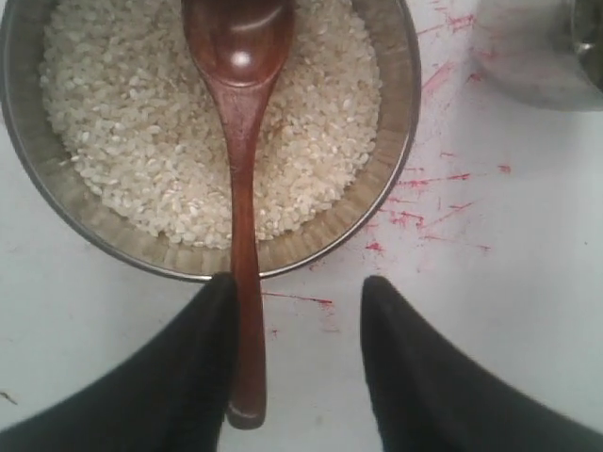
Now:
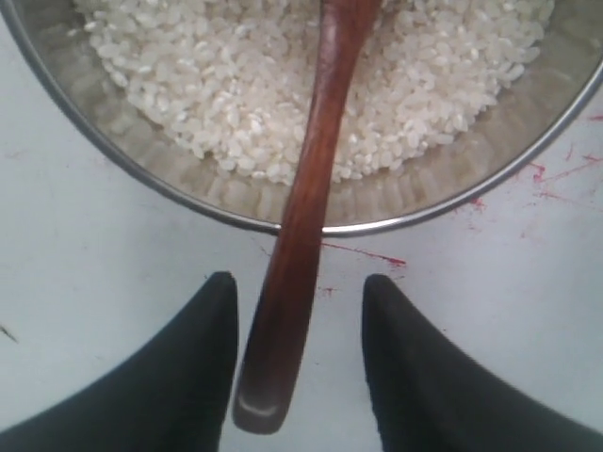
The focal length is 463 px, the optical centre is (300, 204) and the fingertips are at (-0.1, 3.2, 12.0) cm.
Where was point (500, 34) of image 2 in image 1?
[348, 136]
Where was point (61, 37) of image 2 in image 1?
[55, 166]
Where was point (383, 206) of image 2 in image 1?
[294, 256]
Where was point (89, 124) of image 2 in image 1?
[76, 221]
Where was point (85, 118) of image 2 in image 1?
[73, 217]
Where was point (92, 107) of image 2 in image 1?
[78, 210]
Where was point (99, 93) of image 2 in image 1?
[82, 200]
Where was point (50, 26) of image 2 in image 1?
[47, 160]
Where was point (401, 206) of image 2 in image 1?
[307, 254]
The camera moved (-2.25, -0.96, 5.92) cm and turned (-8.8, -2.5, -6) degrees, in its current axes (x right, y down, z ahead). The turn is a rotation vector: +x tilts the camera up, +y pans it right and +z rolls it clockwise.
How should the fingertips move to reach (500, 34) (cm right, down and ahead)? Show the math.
In image 1: (348, 136)
Lens distortion: small
Without the rotation = (348, 136) rotated by (8.8, 2.5, 6) degrees = (382, 67)
Parallax in x = 382 - 500 = -118 px
Pixels from centre = 382 - 300 = 82 px
Depth = (focal length · move right - pixels from centre · move ahead) / parallax = (463 · (-2.25) - 82 · 5.92) / (-118) = (-1041.75 - 485.44) / (-118) = -1527.19 / (-118) = 12.9 cm
Right of the camera = (x - centre x) · depth / focal length = (500 - 300) · 12.9 / 463 = 5.6 cm
Down from the camera = (y - centre y) · depth / focal length = (34 - 204) · 12.9 / 463 = -4.7 cm
From the fingertips = (right, down, depth) - fingertips = (5.6, -4.7, 12.9) - (-0.1, 3.2, 12.0) = (5.7, -7.9, 0.9) cm
Between the fingers? no
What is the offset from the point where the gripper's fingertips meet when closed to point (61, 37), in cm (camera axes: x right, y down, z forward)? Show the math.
In image 1: (55, 166)
Lens distortion: small
Without the rotation = (55, 166) rotated by (8.8, 2.5, 6) degrees = (83, 70)
Parallax in y = 70 - 37 = 33 px
Pixels from centre = 70 - 204 = -134 px
Depth = (focal length · move down - pixels from centre · move ahead) / parallax = (463 · (-0.96) - (-134) · 5.92) / 33 = (-444.48 - (-793.28)) / 33 = 348.8 / 33 = 10.6 cm
Right of the camera = (x - centre x) · depth / focal length = (61 - 300) · 10.6 / 463 = -5.5 cm
Down from the camera = (y - centre y) · depth / focal length = (37 - 204) · 10.6 / 463 = -3.8 cm
From the fingertips = (right, down, depth) - fingertips = (-5.5, -3.8, 10.6) - (-0.1, 3.2, 12.0) = (-5.4, -7.0, -1.4) cm
Between the fingers? no
